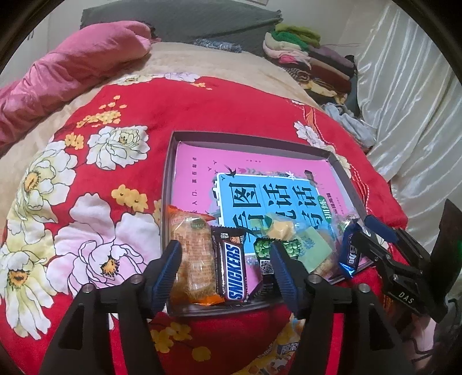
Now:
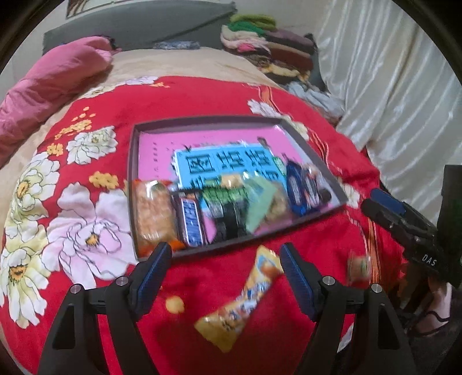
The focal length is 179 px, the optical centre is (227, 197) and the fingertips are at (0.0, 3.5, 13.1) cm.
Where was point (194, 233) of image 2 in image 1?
[236, 287]
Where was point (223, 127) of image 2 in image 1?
[271, 153]
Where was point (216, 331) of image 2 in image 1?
out of view
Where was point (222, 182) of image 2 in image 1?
[272, 228]
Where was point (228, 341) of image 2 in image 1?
out of view
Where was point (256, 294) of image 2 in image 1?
[287, 353]
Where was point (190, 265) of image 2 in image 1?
[225, 323]
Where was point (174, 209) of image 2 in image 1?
[215, 253]
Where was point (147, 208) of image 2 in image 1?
[185, 251]
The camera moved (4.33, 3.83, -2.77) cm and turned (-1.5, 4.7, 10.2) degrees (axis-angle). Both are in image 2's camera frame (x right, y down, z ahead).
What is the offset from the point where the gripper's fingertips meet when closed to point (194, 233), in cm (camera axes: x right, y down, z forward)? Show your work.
Match in image 1: (236, 287)
Lens distortion: too large to triangulate
Estimated depth ≈ 17.7 cm
Right of the camera = (x − centre x) × depth ÷ focal length = (194 − 227) × 17.7 ÷ 179 = -3.3 cm
Down from the camera = (y − centre y) × depth ÷ focal length = (233 − 197) × 17.7 ÷ 179 = 3.6 cm
Offset = (right, down, depth) − fingertips = (-3.3, 3.6, 17.7) − (0.0, 3.5, 13.1) = (-3.3, 0.1, 4.6) cm
Between the fingers? no
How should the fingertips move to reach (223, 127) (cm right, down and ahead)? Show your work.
Match in image 1: (271, 153)
Lens distortion: too large to triangulate
Estimated depth ≈ 32.0 cm
Right of the camera ≈ -0.8 cm
Down from the camera ≈ -13.2 cm
Offset = (right, down, depth) − fingertips = (-0.8, -13.2, 32.0) − (0.0, 3.5, 13.1) = (-0.8, -16.7, 18.9) cm
Between the fingers? no
